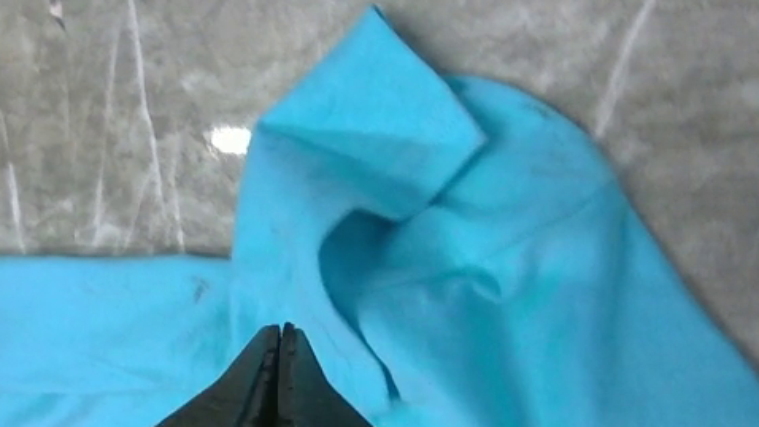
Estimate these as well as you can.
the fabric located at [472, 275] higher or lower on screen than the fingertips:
higher
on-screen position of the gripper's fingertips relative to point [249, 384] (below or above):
above
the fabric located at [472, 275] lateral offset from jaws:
2.4in right
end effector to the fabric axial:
2.0in
